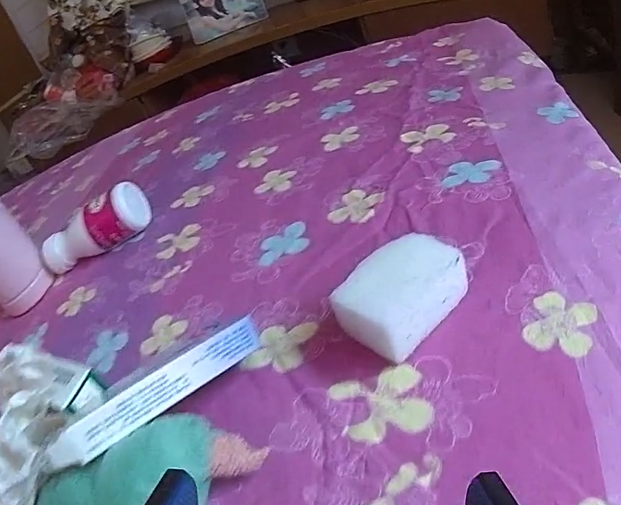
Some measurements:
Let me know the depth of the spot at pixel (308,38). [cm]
134.7 cm

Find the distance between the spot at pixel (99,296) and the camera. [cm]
36.8 cm

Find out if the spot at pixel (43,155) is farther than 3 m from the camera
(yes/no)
No

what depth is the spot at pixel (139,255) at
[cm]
39.1 cm

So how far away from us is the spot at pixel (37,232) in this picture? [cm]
57.0 cm

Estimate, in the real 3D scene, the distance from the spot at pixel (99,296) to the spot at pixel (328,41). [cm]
121.6 cm

